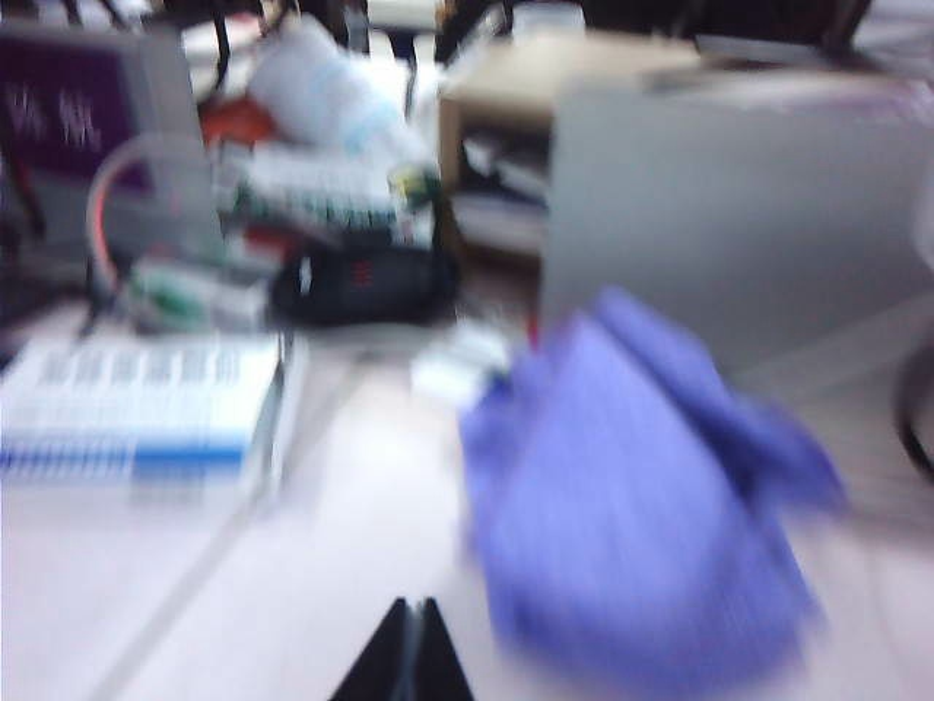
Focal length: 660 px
How far is the purple cloth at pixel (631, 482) beyond where the jaws currently end, along the gripper axis?
11.7 cm
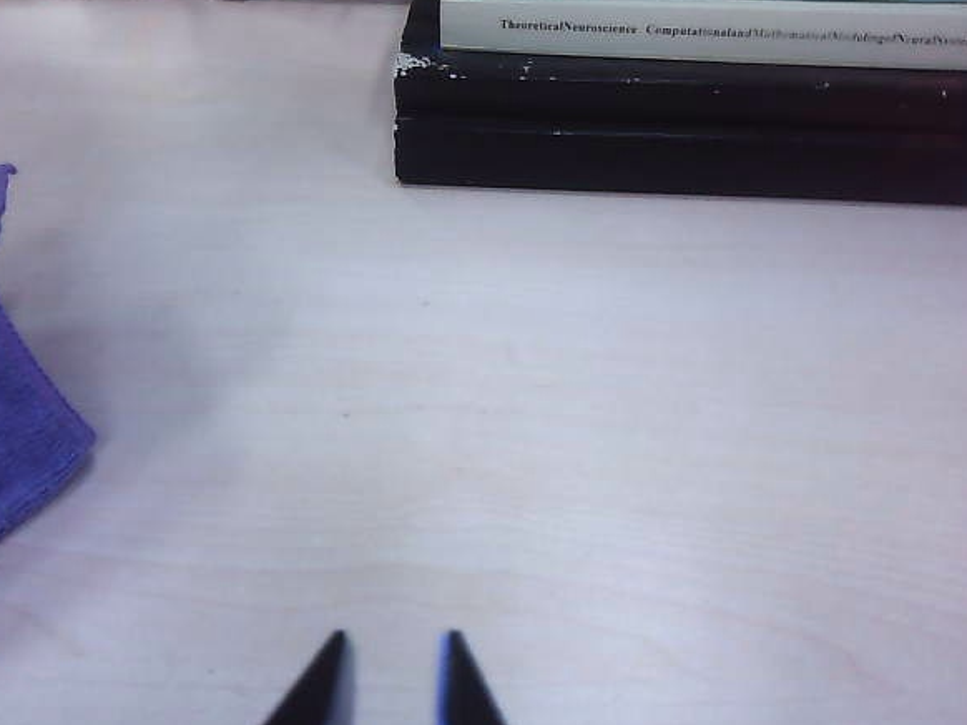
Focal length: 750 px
How far is the purple cloth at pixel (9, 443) beyond where the jaws currently end, along the gripper axis?
9.7 cm
